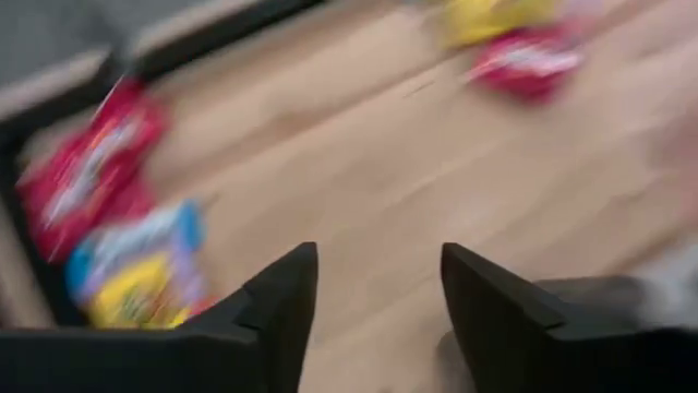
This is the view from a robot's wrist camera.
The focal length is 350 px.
In image coordinates where y increases downward, which object has the bigger y value: the crinkled red packet at [83, 190] or the yellow packet at [481, 20]?
A) the crinkled red packet
B) the yellow packet
A
Would choosing the yellow packet at [481, 20] be an error if the request was for whichever of the yellow packet at [481, 20] and the crinkled red packet at [83, 190] is further right in the image?
A) yes
B) no
B
If someone looked at this image through the back of the sheet, on which side of the yellow packet at [481, 20] would they see the crinkled red packet at [83, 190], left or right?
A) left
B) right
B
If the photo is trimmed a little at a time from the bottom, which of the yellow packet at [481, 20] or the crinkled red packet at [83, 190] gets cut off first?
A) the yellow packet
B) the crinkled red packet
B
